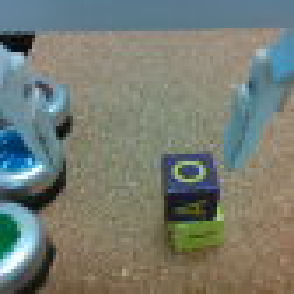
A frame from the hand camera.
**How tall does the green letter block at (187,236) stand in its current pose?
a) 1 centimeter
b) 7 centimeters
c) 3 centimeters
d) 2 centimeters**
c

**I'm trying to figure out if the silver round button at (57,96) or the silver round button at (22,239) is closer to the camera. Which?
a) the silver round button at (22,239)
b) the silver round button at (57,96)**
a

